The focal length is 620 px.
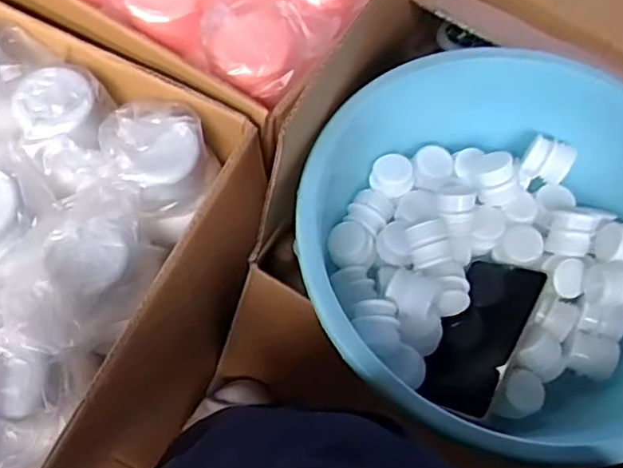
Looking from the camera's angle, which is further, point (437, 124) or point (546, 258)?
point (437, 124)

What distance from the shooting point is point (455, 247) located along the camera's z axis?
0.63 meters

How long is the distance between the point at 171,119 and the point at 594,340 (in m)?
0.47

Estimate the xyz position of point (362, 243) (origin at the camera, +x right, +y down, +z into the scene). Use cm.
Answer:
(4.8, 1.1, 61.7)

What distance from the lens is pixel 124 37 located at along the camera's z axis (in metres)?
0.70

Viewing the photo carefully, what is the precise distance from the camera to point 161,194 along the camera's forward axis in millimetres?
618

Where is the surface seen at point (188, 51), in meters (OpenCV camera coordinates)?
(-0.144, -0.209, 0.728)

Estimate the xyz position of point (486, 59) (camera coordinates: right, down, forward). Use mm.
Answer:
(181, -181, 698)

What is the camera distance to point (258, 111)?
0.64 m

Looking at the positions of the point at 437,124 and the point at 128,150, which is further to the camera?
the point at 437,124

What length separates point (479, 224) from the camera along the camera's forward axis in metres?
0.65

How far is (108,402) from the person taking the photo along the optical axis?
1.728 ft

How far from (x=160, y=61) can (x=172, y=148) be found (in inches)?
5.05

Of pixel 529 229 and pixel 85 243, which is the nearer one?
pixel 85 243

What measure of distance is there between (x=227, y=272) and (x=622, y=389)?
449 mm

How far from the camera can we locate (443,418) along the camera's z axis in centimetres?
45.5

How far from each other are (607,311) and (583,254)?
6.1cm

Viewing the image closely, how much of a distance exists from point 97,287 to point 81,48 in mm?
285

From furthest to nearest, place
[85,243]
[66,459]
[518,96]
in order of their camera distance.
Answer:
[518,96], [85,243], [66,459]

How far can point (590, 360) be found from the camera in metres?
0.62

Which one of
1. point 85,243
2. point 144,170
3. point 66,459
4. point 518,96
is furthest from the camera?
point 518,96

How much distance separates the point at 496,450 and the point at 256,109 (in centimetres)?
39.1

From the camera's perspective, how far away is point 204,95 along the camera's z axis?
66.3cm
